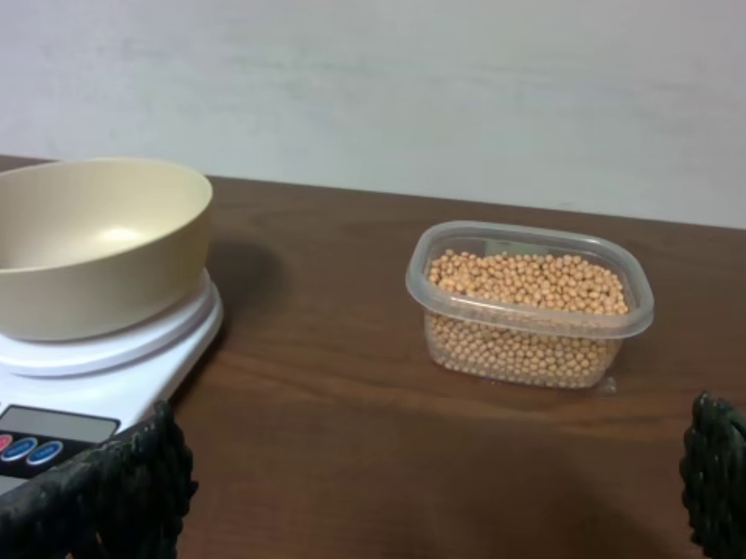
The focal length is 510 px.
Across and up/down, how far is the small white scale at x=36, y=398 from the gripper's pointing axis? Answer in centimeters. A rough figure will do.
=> 23 centimetres left, 11 centimetres down
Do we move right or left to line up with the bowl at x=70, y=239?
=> Left
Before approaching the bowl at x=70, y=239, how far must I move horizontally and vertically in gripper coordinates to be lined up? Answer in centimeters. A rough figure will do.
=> 27 centimetres left, 6 centimetres down
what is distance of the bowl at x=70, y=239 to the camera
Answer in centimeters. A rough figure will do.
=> 38 centimetres
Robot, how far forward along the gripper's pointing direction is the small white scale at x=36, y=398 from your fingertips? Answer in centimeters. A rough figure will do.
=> 16 centimetres
